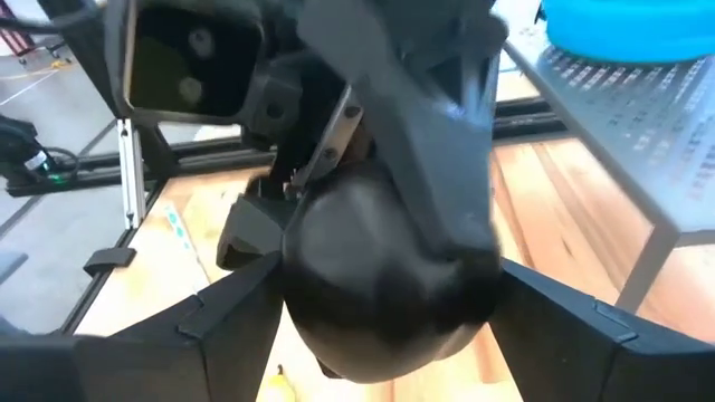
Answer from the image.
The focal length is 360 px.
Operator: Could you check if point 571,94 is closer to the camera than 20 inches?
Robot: Yep
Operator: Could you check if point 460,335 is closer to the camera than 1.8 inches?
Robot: Nope
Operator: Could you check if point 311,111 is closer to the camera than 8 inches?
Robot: Yep
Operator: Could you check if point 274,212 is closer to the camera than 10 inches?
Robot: Yep
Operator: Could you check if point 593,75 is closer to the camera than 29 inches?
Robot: Yep
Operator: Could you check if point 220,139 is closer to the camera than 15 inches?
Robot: Nope
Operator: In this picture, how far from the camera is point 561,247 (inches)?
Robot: 14.3
